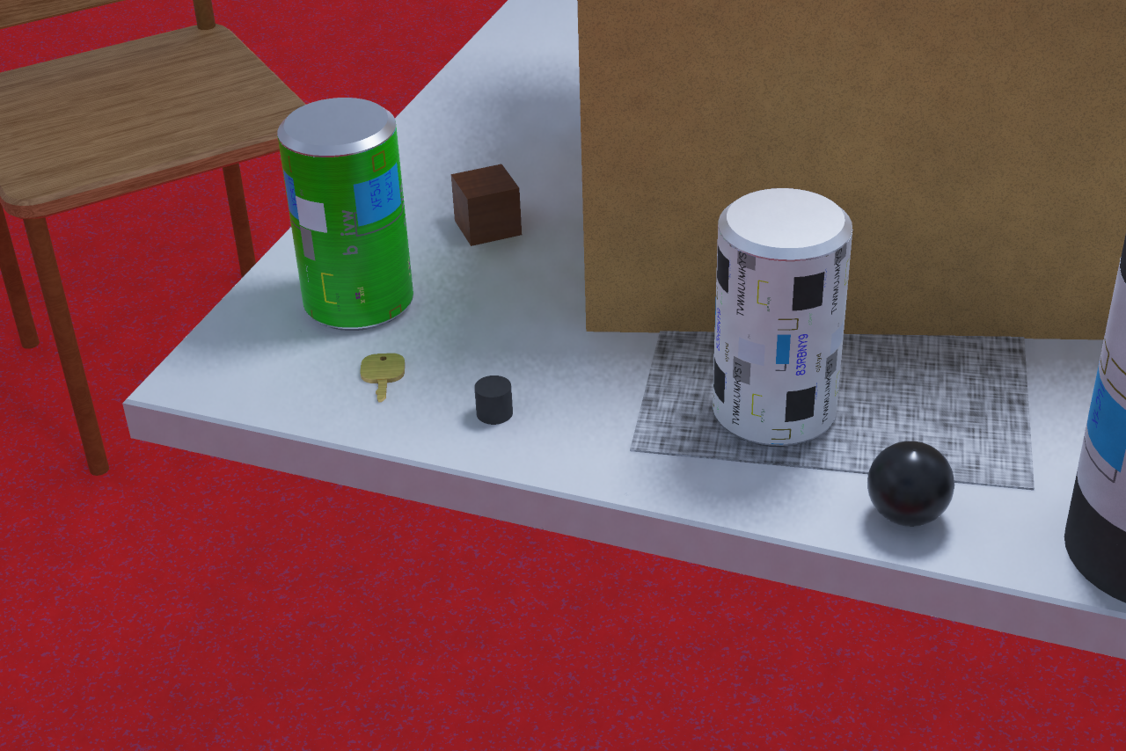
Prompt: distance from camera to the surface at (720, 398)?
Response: 0.841 m

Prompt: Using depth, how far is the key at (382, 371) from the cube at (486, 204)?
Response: 0.154 m

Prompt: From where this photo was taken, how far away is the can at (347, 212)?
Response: 0.891 m

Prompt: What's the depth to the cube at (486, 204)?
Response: 1.002 m

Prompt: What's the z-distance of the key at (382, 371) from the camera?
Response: 0.903 m

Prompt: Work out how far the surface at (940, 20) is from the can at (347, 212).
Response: 0.333 m

